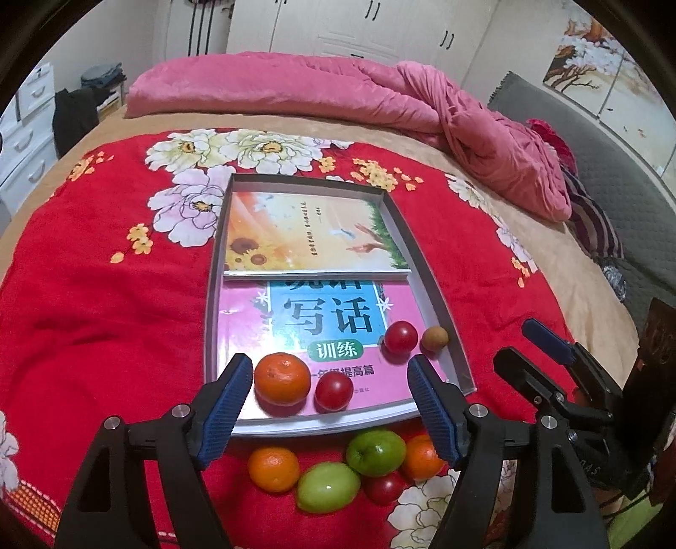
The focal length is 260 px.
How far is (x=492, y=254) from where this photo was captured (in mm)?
384

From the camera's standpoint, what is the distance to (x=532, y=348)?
0.956 feet

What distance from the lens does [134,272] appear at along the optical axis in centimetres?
20.1

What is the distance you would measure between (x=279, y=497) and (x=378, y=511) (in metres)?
0.08

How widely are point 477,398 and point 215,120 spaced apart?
0.70 m

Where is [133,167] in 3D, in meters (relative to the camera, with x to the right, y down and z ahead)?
(-0.318, -0.175, 0.291)

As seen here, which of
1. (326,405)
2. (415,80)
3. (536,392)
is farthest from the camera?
(415,80)

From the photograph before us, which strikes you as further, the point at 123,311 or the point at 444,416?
the point at 123,311

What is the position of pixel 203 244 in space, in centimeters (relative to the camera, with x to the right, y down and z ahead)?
(-14.5, -3.4, 25.6)

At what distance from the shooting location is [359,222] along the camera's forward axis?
33.8 centimetres

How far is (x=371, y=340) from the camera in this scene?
0.789 ft

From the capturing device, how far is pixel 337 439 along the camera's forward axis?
0.18 meters

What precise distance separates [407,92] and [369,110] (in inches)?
14.41

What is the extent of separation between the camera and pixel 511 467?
6.93 inches

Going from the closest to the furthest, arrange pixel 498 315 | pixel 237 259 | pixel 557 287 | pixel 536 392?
pixel 536 392, pixel 237 259, pixel 498 315, pixel 557 287

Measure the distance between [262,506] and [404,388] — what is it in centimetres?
16.0

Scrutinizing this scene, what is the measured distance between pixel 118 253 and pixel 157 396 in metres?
0.16

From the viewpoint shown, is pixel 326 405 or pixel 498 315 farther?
pixel 498 315

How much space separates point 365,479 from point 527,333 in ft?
0.60

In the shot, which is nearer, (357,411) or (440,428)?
(440,428)

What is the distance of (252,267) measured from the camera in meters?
0.24

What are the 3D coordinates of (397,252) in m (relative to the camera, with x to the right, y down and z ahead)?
(0.072, -0.027, 0.314)

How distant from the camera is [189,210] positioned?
275mm
